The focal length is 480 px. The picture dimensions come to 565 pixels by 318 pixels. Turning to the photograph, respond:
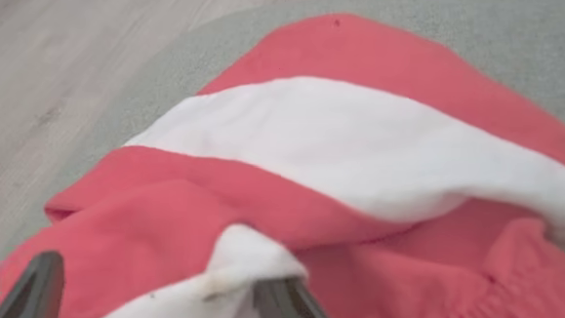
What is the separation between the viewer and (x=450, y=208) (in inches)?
4.19

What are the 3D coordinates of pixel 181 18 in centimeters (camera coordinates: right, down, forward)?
(-24.3, -34.2, 118.9)

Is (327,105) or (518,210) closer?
(518,210)

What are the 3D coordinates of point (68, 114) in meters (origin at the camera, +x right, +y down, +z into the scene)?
(-0.427, -0.097, 0.924)

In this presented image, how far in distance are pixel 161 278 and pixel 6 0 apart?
5.741 feet

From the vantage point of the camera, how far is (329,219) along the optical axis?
104 mm

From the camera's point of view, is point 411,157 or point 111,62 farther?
point 111,62

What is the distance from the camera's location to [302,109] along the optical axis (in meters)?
0.13

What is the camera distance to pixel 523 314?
0.289 ft

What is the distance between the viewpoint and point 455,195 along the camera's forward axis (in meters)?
0.11

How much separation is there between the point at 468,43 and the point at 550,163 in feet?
0.41

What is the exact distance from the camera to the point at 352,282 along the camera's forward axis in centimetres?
10.4

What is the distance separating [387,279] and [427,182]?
2.2cm

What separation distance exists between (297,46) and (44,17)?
1.41 m

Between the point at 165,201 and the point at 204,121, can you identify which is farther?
the point at 204,121

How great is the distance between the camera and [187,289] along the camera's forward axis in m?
0.09

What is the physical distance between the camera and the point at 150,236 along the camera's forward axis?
0.356 ft

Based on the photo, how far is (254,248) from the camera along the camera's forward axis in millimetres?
100

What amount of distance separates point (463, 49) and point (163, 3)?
1.18 m

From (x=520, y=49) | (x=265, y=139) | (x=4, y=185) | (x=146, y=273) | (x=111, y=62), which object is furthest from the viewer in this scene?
(x=111, y=62)

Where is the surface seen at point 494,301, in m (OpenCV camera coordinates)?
(0.036, 0.025, 0.090)

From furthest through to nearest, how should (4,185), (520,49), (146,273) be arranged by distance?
1. (4,185)
2. (520,49)
3. (146,273)

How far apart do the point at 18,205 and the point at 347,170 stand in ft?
2.53
